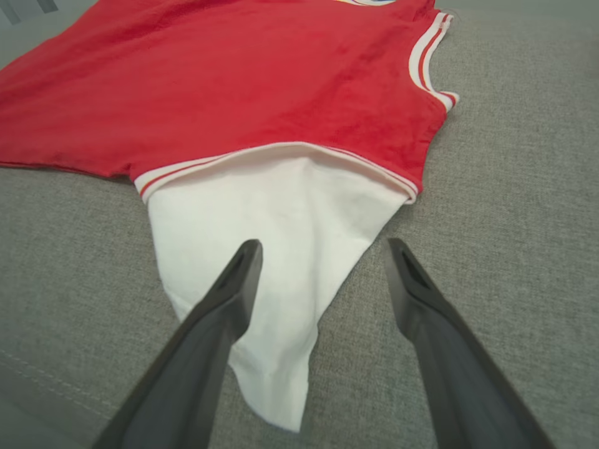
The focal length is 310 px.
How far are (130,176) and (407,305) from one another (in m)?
0.179

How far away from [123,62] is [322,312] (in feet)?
0.993

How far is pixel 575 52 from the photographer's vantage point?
22.9 cm

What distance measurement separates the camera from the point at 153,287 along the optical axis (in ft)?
0.534

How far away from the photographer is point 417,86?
0.200 meters

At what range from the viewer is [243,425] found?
12.7 centimetres

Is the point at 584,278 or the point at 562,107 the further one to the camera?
the point at 562,107

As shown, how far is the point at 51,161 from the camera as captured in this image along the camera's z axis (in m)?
0.225

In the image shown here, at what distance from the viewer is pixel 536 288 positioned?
0.422 ft

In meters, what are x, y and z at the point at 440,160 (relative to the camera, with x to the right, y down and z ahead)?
(0.081, -0.037, 0.172)

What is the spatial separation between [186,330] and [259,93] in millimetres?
195

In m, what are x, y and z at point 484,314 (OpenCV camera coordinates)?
(0.077, 0.038, 0.124)

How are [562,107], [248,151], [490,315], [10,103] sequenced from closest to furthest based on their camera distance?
1. [490,315]
2. [248,151]
3. [562,107]
4. [10,103]

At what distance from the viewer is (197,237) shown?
143 mm

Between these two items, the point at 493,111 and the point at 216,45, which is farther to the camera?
the point at 216,45

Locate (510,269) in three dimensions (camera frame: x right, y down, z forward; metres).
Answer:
(0.095, 0.020, 0.133)

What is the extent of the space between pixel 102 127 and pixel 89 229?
8.8 centimetres

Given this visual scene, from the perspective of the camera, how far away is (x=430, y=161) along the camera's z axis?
0.566 ft

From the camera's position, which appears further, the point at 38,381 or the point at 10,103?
the point at 10,103

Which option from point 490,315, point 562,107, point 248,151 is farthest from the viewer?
point 562,107

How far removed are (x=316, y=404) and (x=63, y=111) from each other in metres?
0.292

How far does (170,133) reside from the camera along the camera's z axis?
0.691ft

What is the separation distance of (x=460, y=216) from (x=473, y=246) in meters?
0.018
